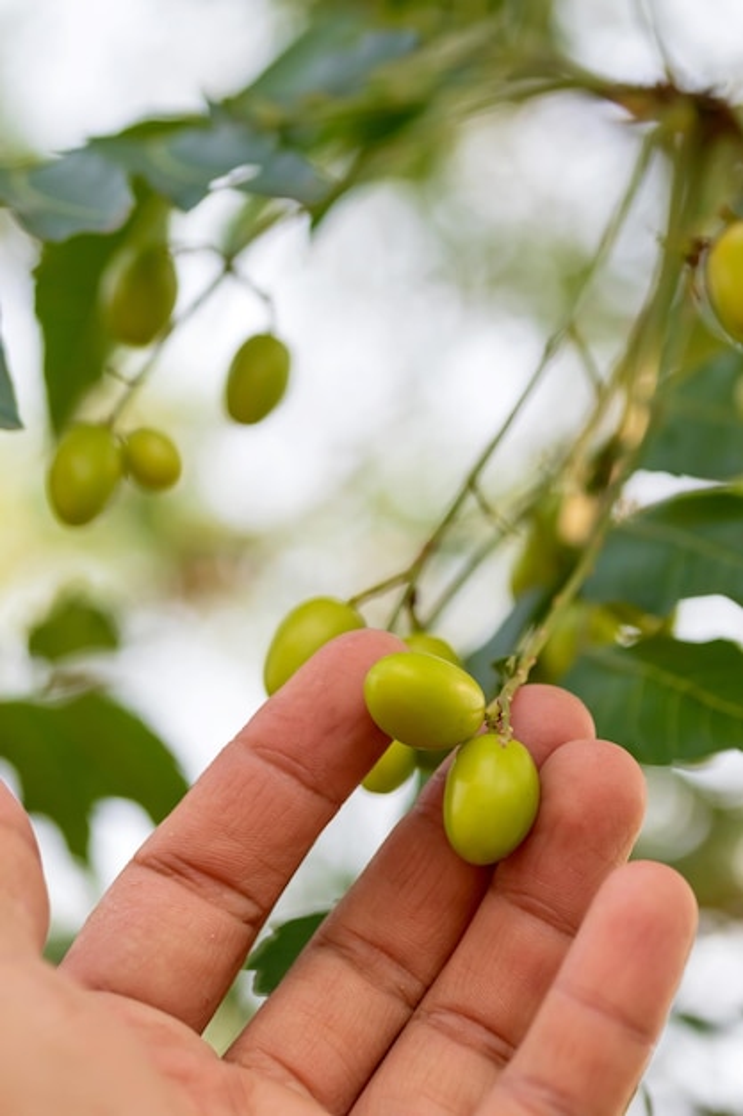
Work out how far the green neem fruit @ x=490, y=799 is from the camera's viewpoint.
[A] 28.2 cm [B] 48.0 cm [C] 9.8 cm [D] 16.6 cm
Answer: A
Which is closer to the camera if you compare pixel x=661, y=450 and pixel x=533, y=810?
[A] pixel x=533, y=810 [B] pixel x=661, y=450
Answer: A
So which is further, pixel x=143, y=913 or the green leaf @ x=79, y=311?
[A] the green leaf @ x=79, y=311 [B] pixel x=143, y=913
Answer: A
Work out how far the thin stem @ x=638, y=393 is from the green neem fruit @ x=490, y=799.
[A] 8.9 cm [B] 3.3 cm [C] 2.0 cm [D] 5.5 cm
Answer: A
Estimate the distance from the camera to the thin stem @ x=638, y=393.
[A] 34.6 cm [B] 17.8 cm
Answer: A
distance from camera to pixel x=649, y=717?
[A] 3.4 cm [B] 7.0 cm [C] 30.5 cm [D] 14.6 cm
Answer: C
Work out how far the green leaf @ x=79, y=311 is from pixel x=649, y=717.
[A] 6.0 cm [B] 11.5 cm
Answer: B
